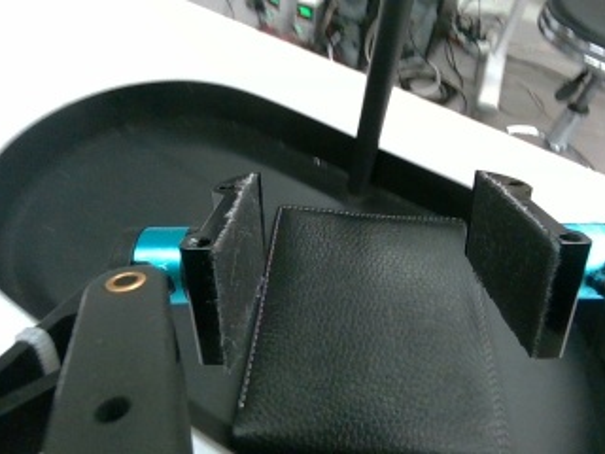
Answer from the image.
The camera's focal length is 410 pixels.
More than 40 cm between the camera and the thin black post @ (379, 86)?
No
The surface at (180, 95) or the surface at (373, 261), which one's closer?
The surface at (373, 261)
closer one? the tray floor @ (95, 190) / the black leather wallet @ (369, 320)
The black leather wallet
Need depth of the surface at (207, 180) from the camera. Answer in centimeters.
22.9 cm
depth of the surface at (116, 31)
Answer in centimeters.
32.2 cm
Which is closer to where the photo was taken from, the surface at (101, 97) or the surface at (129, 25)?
The surface at (101, 97)
